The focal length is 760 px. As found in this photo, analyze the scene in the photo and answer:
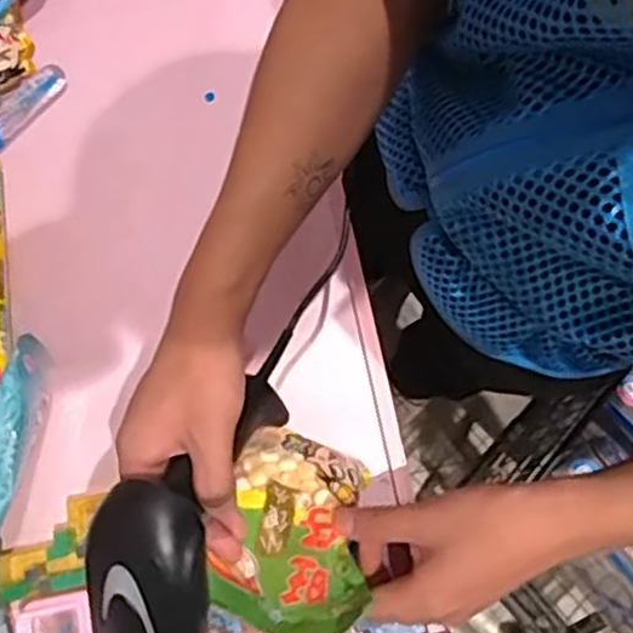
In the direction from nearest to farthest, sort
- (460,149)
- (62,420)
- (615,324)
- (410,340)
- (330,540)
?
(460,149)
(615,324)
(330,540)
(62,420)
(410,340)

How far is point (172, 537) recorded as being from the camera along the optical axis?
1.322 feet

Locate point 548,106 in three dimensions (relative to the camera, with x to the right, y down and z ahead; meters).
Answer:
(0.114, -0.104, 0.366)

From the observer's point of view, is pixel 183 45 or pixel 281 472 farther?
pixel 183 45

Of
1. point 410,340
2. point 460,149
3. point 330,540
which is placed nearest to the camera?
point 460,149

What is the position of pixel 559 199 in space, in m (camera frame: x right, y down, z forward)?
(0.116, -0.056, 0.360)

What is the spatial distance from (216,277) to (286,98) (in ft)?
0.365

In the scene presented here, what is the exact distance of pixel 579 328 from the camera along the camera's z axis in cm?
46.5

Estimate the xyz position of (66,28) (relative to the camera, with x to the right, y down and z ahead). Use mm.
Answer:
(-237, -272, 690)

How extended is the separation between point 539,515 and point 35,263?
0.435 m

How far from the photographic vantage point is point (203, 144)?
67.8 centimetres

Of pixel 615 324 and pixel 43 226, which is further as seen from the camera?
pixel 43 226

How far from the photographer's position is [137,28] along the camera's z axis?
697 mm

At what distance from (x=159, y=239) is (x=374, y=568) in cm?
31.8

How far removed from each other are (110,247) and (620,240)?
445 mm

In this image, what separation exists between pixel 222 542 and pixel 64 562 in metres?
0.171

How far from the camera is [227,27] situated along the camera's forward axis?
0.700m

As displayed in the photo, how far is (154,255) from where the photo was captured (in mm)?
658

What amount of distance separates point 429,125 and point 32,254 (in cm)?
37.0

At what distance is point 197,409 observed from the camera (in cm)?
43.0

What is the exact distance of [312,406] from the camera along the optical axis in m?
0.648

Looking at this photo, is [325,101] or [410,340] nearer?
[325,101]

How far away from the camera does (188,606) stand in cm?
41.3
